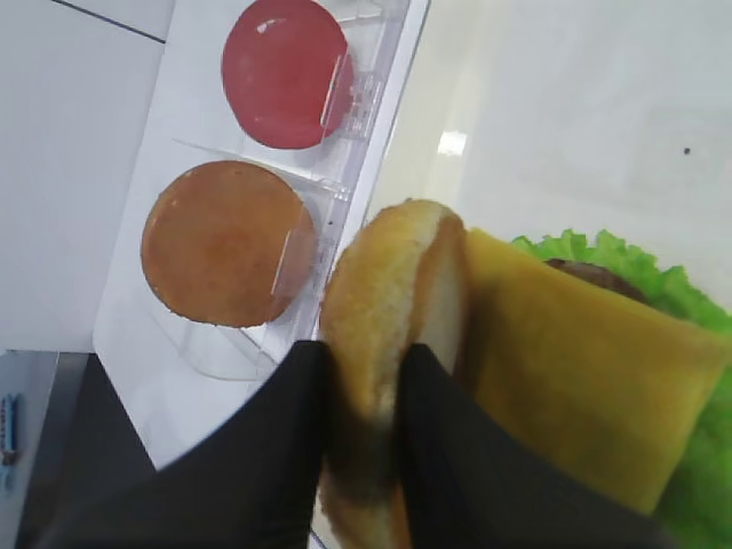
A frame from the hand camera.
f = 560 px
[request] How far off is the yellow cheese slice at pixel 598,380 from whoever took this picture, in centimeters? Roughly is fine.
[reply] The yellow cheese slice at pixel 598,380 has a depth from the camera of 12 cm.
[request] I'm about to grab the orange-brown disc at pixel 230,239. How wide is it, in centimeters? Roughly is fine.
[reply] The orange-brown disc at pixel 230,239 is roughly 9 cm across.
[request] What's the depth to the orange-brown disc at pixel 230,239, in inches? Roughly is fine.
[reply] The camera sees the orange-brown disc at pixel 230,239 at a depth of 12 in.
